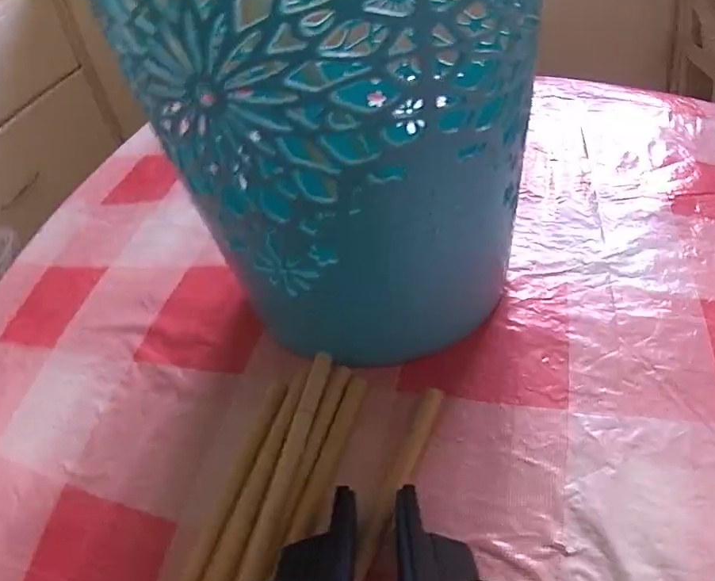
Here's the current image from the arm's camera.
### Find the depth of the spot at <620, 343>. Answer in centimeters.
14.9

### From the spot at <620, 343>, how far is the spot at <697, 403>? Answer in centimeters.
3.5

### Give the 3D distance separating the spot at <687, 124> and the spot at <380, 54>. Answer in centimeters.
27.6

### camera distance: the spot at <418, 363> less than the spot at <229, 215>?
No.

